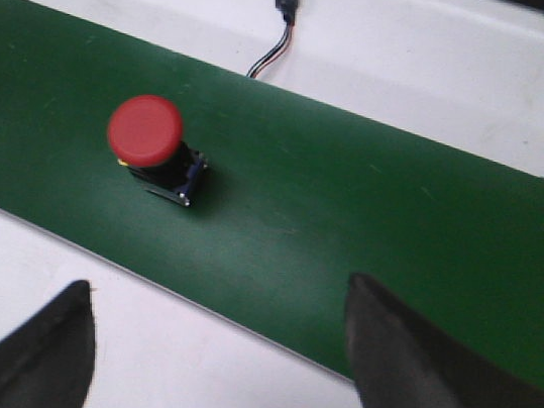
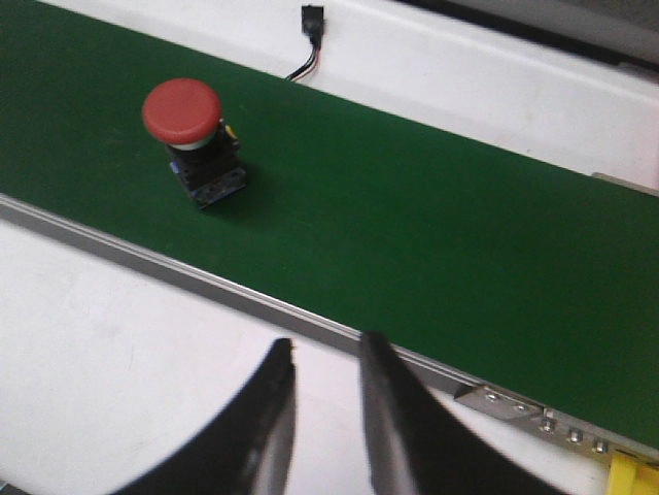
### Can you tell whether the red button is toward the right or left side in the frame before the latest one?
left

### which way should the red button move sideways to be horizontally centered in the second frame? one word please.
right

